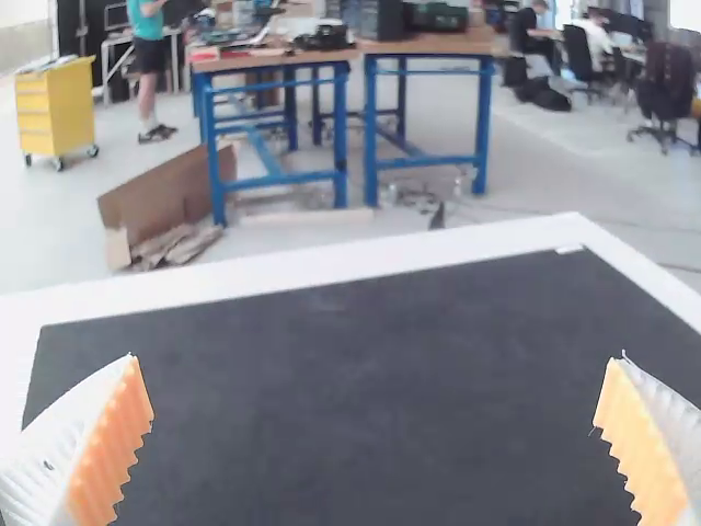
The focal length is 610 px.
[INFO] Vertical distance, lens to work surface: 18 inches
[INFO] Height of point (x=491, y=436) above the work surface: 0 inches
